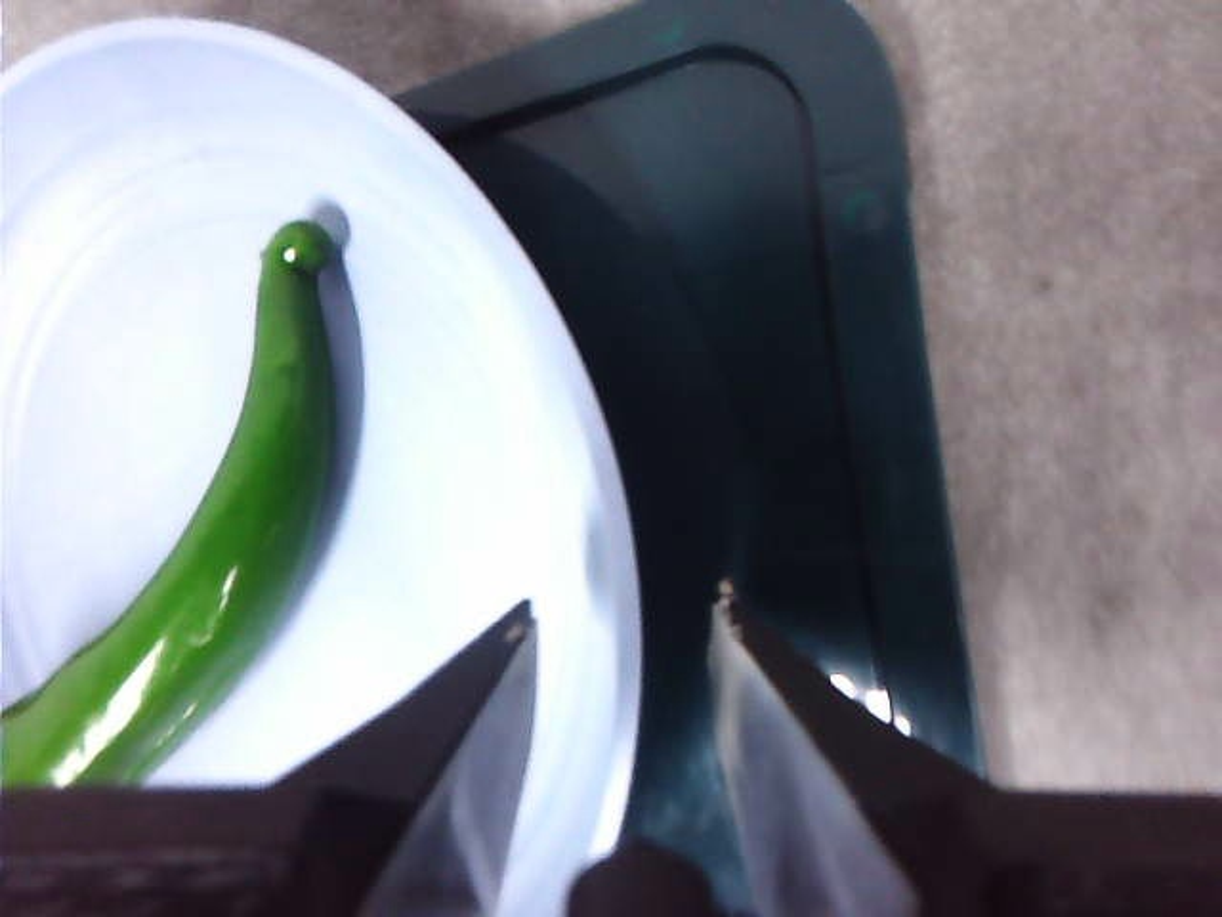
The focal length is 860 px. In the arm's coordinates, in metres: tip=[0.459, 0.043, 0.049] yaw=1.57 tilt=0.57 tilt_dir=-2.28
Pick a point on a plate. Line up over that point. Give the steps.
Plate: pixel (167, 142)
Spot straight below the gripper: (635, 661)
Error right in the picture ≈ -0.105 m
Error up in the picture ≈ 0.090 m
Picture right, in the arm's axes = (cos(yaw), sin(yaw)) = (cos(1.57), sin(1.57)) = (0.001, 1.000)
Picture up, in the arm's axes = (-sin(yaw), cos(yaw)) = (-1.000, 0.001)
Move = error right * picture right + error up * picture up = -0.105 * (0.001, 1.000) + 0.090 * (-1.000, 0.001) = (-0.090, -0.105) m
Target = tip + move = (0.459, 0.043) + (-0.090, -0.105) = (0.369, -0.062) m
Length of the move = sqrt((-0.090)^2 + (-0.105)^2) = 0.138 m
Already lined up (within 0.02 m)? 0.138 >= 0.02, so no
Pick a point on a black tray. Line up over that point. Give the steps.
Black tray: pixel (694, 167)
Spot straight below the gripper: (635, 661)
Error right in the picture ≈ 0.002 m
Error up in the picture ≈ 0.076 m
Picture right, in the arm's axes = (cos(yaw), sin(yaw)) = (cos(1.57), sin(1.57)) = (0.001, 1.000)
Picture up, in the arm's axes = (-sin(yaw), cos(yaw)) = (-1.000, 0.001)
Move = error right * picture right + error up * picture up = 0.002 * (0.001, 1.000) + 0.076 * (-1.000, 0.001) = (-0.076, 0.002) m
Target = tip + move = (0.459, 0.043) + (-0.076, 0.002) = (0.383, 0.045) m
Length of the move = sqrt((-0.076)^2 + 0.002^2) = 0.076 m
Already lined up (within 0.02 m)? 0.076 >= 0.02, so no
